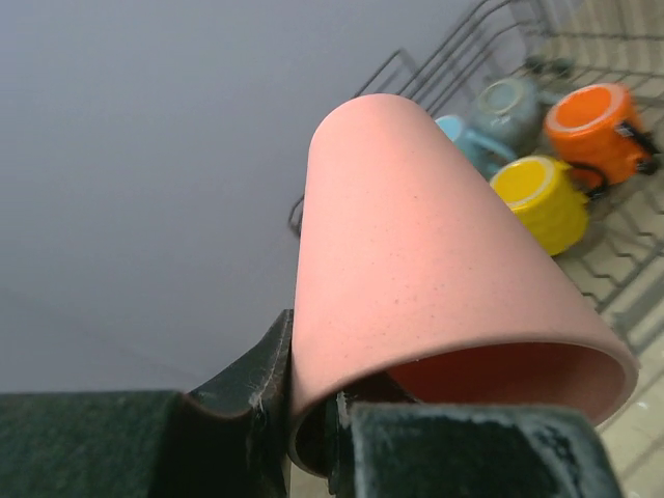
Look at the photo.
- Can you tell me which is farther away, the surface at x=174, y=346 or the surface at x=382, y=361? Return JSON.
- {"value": "surface at x=174, y=346"}
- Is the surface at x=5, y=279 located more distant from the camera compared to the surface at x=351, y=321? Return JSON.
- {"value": true}
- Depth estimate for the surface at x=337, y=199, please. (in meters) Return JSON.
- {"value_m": 0.127}
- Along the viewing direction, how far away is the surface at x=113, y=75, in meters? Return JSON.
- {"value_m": 0.479}
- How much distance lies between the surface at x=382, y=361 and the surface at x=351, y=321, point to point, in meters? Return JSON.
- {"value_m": 0.013}
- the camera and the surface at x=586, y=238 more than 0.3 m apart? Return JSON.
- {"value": true}
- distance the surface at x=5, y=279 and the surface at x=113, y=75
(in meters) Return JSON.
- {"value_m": 0.311}
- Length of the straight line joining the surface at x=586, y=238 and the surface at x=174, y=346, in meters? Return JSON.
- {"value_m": 0.648}
